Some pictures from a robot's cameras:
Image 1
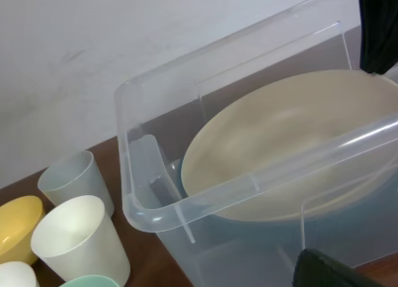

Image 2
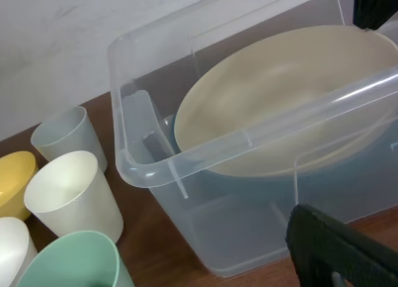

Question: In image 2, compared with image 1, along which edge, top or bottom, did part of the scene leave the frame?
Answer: top

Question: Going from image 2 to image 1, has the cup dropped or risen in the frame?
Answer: dropped

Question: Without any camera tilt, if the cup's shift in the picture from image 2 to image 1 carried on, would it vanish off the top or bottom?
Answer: bottom

